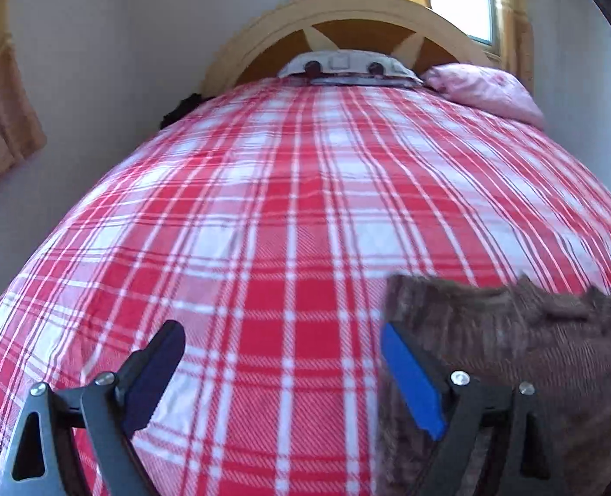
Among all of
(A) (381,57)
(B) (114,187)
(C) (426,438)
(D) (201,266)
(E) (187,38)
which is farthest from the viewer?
(E) (187,38)

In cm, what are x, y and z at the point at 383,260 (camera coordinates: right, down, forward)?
(6.3, 1.0, 21.1)

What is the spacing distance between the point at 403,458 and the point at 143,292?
228mm

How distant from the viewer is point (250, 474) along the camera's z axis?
0.340 ft

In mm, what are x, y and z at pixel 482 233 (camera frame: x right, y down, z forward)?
(186, -15, 234)

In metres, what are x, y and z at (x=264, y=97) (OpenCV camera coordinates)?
(-0.125, -0.490, 0.759)

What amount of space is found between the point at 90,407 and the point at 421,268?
220 millimetres

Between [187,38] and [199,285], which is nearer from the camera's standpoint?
[199,285]

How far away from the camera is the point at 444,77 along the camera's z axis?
2.629ft

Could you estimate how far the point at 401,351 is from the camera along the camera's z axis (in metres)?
0.093

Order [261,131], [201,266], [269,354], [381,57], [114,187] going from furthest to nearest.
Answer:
[381,57], [261,131], [114,187], [201,266], [269,354]

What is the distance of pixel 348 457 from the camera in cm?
11.1

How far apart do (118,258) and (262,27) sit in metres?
1.365

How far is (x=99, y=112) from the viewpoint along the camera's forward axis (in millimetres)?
968

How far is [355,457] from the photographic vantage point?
111 millimetres

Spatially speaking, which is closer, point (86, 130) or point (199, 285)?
point (199, 285)

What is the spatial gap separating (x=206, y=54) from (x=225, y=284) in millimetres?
1594

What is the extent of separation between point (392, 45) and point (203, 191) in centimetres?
127.2

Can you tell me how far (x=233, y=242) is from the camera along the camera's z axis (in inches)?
9.50

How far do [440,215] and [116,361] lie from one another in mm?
323

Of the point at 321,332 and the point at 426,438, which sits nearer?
the point at 426,438

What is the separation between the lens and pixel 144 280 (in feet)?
0.682

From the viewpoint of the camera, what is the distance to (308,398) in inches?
5.50
